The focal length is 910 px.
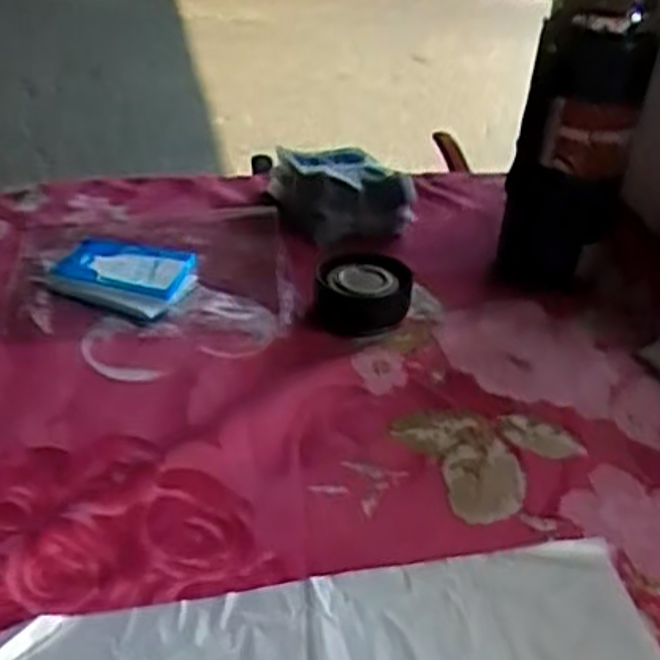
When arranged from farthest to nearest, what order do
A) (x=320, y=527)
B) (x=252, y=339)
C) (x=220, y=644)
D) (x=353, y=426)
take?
1. (x=252, y=339)
2. (x=353, y=426)
3. (x=320, y=527)
4. (x=220, y=644)

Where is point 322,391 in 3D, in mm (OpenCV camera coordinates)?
(-5, 38, 561)

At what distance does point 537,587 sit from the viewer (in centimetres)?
45.1

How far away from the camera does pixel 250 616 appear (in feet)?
1.379

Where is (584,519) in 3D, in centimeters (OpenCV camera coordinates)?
(14.0, 10.4, 49.9)

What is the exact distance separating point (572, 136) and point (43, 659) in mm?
443

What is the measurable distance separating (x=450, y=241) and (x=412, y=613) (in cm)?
37.6

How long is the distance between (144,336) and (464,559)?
0.864ft

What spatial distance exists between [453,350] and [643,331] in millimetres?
148

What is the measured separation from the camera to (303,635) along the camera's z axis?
0.412 meters

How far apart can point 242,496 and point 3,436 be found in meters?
0.144

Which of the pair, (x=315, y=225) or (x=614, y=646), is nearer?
(x=614, y=646)

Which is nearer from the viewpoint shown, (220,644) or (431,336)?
(220,644)

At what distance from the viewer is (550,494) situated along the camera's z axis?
50.8 cm

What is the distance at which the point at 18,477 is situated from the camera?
0.490 m

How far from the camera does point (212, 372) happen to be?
0.574 m

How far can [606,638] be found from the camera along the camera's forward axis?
42.9cm

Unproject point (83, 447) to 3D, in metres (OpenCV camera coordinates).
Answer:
(-0.139, 0.066, 0.508)

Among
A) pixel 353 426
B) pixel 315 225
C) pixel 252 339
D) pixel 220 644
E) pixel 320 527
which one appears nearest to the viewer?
pixel 220 644

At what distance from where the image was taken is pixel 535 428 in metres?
0.554

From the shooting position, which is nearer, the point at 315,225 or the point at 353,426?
the point at 353,426

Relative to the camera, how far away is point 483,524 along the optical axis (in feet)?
1.607
